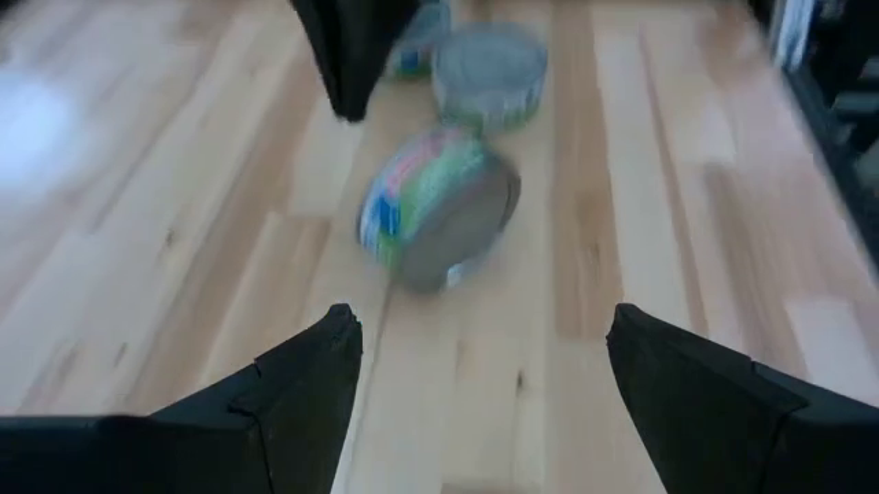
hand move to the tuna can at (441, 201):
Left 0.4 inches, then up 0.3 inches, then forward 4.1 inches
